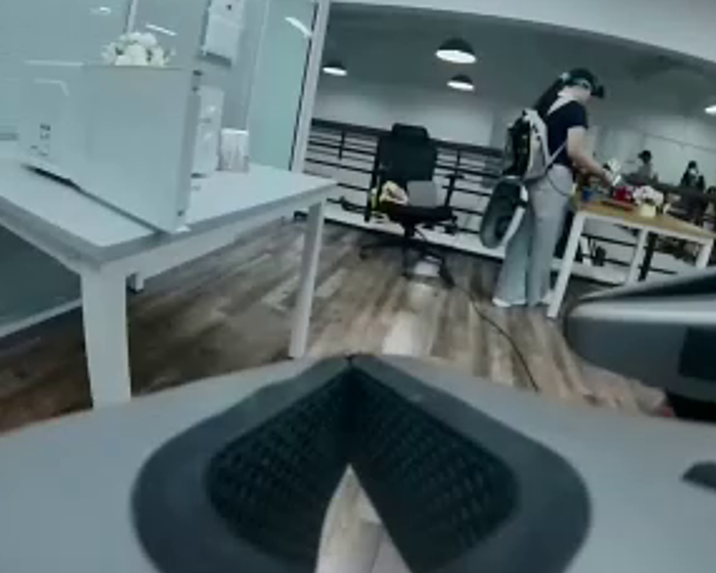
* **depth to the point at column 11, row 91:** 87.0 centimetres.
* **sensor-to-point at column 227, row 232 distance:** 78.1 centimetres.
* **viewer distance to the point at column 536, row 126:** 187.8 centimetres.
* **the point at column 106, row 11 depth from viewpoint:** 105.1 centimetres.
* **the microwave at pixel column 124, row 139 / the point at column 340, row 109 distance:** 444.9 centimetres.
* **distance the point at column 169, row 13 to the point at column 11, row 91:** 85.5 centimetres.
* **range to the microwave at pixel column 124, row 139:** 52.0 centimetres.
